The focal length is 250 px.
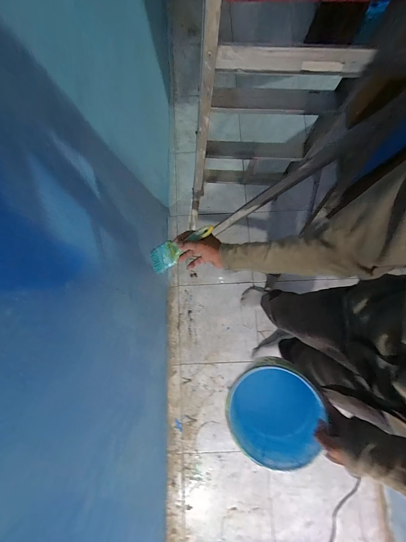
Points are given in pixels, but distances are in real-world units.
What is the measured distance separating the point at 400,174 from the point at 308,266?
0.226 meters

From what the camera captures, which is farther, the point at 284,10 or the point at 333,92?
the point at 333,92

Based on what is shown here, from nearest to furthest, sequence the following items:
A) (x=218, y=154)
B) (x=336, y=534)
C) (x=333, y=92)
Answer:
(x=333, y=92), (x=218, y=154), (x=336, y=534)

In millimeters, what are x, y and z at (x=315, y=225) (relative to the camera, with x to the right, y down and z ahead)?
(318, -129, 706)

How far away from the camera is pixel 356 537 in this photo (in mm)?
1173

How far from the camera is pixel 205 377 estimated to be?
127.0 cm

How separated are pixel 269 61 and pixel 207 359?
119.8 centimetres

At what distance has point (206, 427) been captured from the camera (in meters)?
1.228

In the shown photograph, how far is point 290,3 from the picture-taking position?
391 millimetres

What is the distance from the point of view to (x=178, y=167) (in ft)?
4.639

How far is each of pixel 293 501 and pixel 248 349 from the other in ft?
2.272

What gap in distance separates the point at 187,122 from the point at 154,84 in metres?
0.292

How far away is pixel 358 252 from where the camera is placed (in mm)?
355

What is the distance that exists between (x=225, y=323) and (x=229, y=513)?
839mm

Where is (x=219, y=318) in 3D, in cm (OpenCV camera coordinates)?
(8.9, 24.8, 132.8)

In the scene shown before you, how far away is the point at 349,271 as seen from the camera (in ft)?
1.305

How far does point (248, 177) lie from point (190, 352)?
90.7cm

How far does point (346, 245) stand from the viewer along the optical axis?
37.4 centimetres

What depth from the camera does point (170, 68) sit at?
54.05 inches

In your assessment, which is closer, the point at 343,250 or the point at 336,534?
the point at 343,250

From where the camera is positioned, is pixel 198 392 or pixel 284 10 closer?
pixel 284 10

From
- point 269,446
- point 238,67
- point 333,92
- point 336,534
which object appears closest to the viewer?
point 238,67

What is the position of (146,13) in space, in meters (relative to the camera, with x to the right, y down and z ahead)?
(-0.245, -1.112, 1.055)
